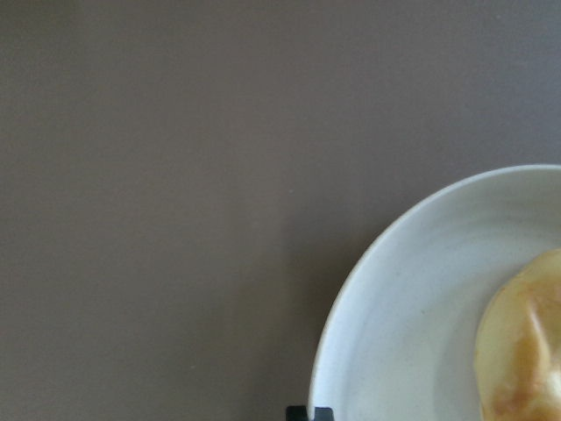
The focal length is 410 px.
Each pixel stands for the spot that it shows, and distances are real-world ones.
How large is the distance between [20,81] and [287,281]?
0.137 meters

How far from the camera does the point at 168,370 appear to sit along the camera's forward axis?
16.8cm

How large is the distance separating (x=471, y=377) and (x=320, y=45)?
155mm

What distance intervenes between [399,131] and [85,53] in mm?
137

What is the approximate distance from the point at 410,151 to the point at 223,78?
0.087m

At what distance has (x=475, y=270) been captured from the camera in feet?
0.572

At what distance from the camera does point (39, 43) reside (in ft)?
0.548

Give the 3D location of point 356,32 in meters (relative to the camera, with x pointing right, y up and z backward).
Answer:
(0.033, 0.079, -0.178)

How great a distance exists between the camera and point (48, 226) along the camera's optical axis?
0.166m

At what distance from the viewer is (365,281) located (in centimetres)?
16.2

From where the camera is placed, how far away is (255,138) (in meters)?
0.174

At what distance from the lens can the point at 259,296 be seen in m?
0.172

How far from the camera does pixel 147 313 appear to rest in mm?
168

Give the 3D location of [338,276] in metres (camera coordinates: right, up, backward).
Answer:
(0.025, -0.027, -0.175)

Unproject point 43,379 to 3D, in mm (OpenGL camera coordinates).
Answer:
(-96, -67, -164)

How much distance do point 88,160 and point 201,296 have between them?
7.3 centimetres

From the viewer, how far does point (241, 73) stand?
0.174 metres

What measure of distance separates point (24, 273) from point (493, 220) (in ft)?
0.638
